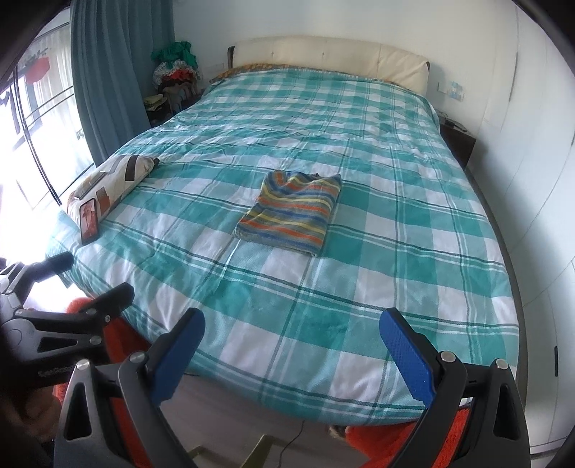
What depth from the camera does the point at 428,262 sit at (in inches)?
15.72

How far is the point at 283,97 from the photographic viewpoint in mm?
1197

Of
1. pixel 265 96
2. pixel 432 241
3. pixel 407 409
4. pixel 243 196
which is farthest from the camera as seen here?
pixel 265 96

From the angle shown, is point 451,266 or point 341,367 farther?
point 451,266

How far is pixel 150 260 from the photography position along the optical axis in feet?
1.35

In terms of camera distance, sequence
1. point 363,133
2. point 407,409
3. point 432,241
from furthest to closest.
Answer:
point 363,133
point 432,241
point 407,409

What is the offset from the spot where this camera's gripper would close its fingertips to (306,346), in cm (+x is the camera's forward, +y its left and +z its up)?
(17.7, -2.3, -10.7)

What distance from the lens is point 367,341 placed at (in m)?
0.31

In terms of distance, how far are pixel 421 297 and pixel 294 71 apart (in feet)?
5.40

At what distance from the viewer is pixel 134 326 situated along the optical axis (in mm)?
332

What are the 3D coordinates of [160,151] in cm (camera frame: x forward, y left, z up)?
(77.9, 56.5, 42.4)

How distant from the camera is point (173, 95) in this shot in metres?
1.59

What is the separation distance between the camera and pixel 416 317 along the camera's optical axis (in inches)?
12.86

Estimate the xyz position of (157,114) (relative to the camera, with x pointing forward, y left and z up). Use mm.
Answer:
(1585, 1290, 1302)

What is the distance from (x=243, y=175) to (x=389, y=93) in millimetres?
1256

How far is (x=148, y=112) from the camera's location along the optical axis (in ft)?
4.88

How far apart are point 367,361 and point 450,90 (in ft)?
6.79

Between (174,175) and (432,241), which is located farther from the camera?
(174,175)

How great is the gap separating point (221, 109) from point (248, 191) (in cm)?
99.4

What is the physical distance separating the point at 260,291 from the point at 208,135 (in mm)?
804

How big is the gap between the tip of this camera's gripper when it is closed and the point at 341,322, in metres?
0.23

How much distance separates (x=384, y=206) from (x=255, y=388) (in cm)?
47.1

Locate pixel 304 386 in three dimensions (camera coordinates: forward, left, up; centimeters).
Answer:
(26.7, -1.9, -19.1)

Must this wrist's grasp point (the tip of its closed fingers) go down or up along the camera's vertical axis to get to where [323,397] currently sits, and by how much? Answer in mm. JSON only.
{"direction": "down", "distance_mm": 170}

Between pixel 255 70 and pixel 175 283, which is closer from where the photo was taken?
pixel 175 283

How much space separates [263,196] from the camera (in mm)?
524

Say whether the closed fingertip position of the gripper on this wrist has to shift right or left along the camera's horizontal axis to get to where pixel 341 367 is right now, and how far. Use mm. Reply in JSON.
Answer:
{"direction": "right", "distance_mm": 73}
